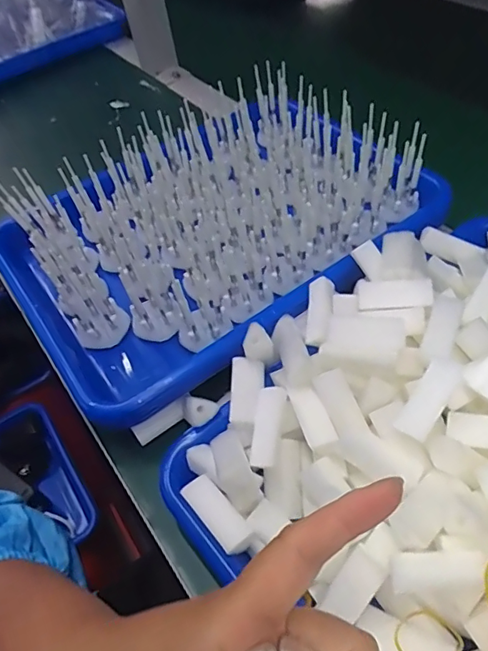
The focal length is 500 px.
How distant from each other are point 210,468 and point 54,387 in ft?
1.940

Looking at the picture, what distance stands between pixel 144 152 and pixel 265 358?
24.4 cm

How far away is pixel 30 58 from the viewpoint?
72.2cm

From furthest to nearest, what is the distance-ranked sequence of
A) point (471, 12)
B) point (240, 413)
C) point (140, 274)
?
point (471, 12), point (140, 274), point (240, 413)

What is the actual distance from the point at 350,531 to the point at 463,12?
4.116 ft

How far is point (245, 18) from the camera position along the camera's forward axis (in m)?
1.104

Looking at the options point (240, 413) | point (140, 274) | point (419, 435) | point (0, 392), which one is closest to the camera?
point (419, 435)

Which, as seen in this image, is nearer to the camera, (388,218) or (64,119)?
(388,218)

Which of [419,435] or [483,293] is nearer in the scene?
[419,435]

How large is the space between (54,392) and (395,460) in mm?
677

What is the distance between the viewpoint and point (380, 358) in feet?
0.962

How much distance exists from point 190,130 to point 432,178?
0.216m

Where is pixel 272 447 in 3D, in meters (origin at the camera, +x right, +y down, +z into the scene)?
(0.017, 0.071, 0.287)

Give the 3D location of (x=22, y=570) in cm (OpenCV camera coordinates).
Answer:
(-11.5, 12.7, 25.9)

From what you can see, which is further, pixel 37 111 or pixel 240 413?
pixel 37 111

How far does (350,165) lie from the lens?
42.7 centimetres

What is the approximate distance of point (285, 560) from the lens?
16.7 centimetres

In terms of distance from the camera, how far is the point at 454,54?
113.4cm

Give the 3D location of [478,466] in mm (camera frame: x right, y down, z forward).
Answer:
(119, 71, 245)

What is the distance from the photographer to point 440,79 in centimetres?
117.8

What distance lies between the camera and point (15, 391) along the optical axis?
785mm

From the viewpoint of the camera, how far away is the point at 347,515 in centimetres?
16.8
